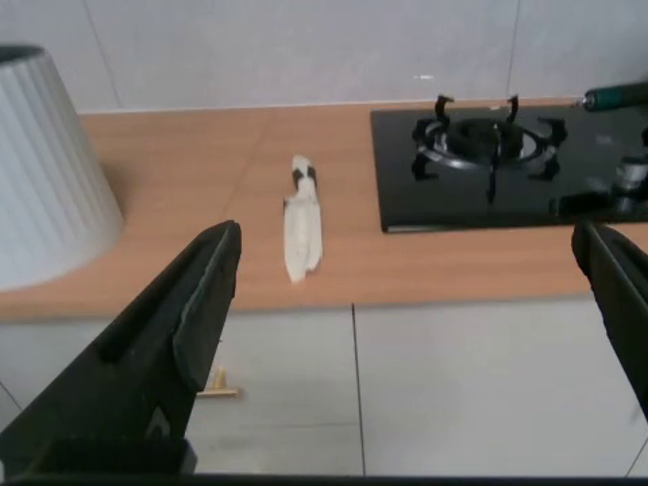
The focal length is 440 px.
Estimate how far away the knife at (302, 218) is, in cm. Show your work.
Real size ≈ 4.2 cm
Endpoints: (284, 218), (320, 218)
Apparent size = 320 − 284 = 36 px
Depth = focal length × real size / apparent size = 440 × 4.2 / 36 = 51.3 cm
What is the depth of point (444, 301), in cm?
47.3
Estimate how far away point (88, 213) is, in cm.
45.6
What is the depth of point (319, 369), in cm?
54.4
